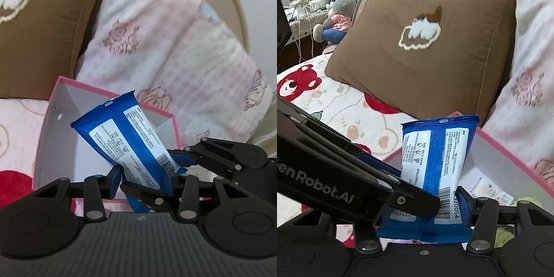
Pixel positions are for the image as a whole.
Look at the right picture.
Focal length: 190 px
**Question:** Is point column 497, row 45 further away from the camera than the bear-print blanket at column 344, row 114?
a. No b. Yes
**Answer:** a.

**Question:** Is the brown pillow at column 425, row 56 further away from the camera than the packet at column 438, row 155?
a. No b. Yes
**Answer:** b.

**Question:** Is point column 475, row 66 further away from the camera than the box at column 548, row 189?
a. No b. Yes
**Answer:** b.

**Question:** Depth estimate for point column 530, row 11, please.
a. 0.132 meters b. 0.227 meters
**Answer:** b.

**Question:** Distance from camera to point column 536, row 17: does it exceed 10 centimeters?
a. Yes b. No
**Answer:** a.

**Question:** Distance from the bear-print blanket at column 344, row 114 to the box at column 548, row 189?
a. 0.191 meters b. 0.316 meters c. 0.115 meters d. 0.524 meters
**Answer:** d.

